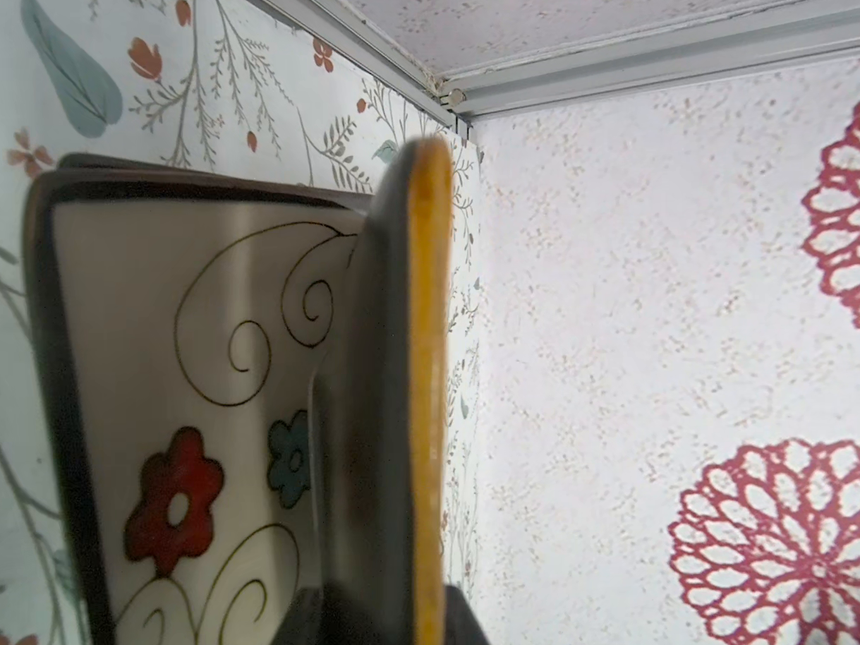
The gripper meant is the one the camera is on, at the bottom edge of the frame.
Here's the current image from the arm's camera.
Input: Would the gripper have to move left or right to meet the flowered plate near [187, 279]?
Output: left
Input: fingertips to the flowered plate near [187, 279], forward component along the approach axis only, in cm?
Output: roughly 6.5cm
